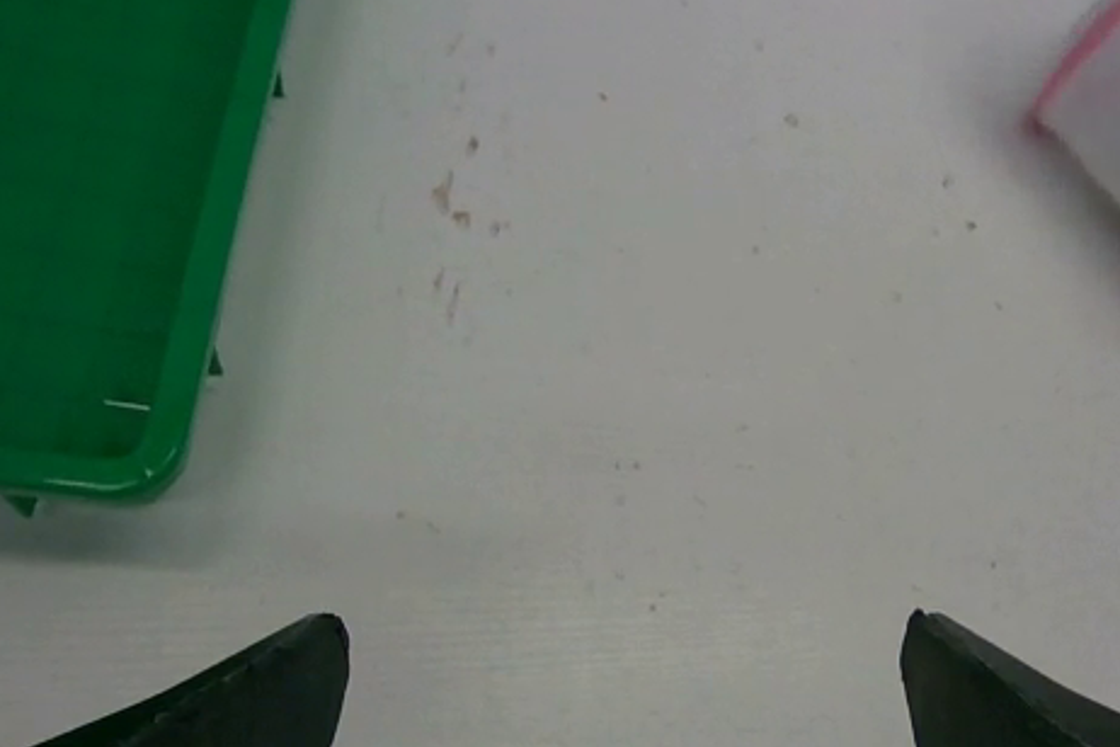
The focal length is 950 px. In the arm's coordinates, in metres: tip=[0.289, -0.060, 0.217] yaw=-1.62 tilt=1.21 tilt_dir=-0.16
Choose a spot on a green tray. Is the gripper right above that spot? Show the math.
Green tray: at (95, 23)
Spot straight below the gripper: (492, 729)
Offset right in the image ≈ -0.175 m
Offset up in the image ≈ 0.267 m
Image right, in the arm's axes = (cos(yaw), sin(yaw)) = (cos(-1.62), sin(-1.62)) = (-0.049, -0.999)
Image up, in the arm's axes = (-sin(yaw), cos(yaw)) = (0.999, -0.049)
Move = offset right × image right + offset up × image up = -0.175 × (-0.049, -0.999) + 0.267 × (0.999, -0.049) = (0.275, 0.162) m
Target = tip + move = (0.289, -0.060) + (0.275, 0.162) = (0.564, 0.102) m
Length of the move = √(0.275² + 0.162²) = 0.319 m
Lined up (within 0.02 m)? 0.319 ≥ 0.02, so no
